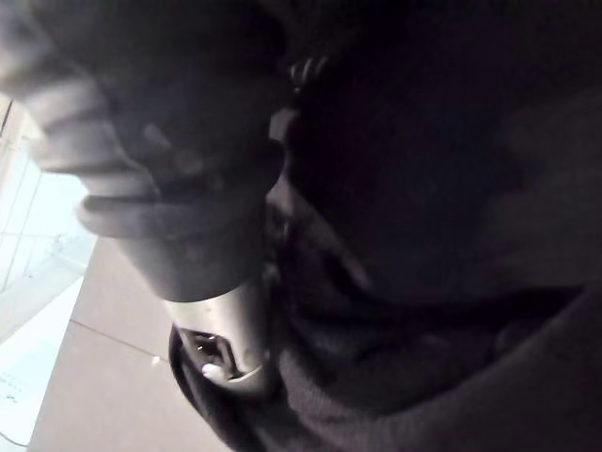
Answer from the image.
What distance is the spot at (252,328) from the camera at? Give it in centimetres. Number only.
7.1

Checking: how far is the spot at (296,349) from my camera right now? Give it in centimetres. Number only.
7.5

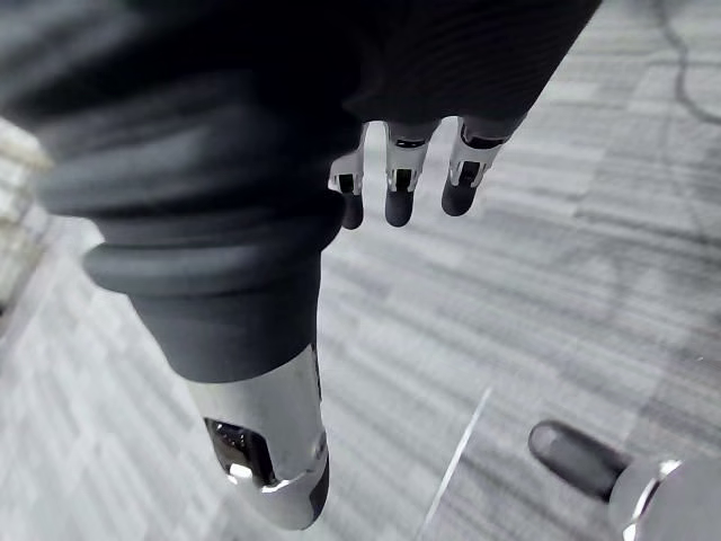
What distance is the spot at (614,241) from the camera at? Give it in centimetres. Number only.
50.9

Checking: how far is the spot at (368,325) from my camera right now? Give it in centimetres. Number only.
68.5

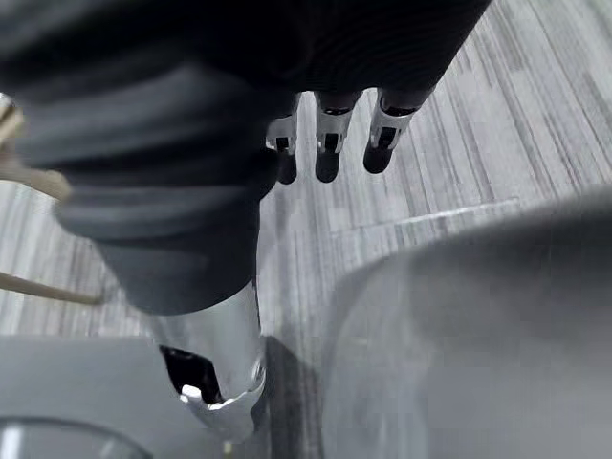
What distance is the spot at (548,185) from the camera at? Give it in centimetres. Number only.
45.8

Checking: how far is the spot at (338,125) from my camera right now? Give it in centimetres. Number only.
14.2

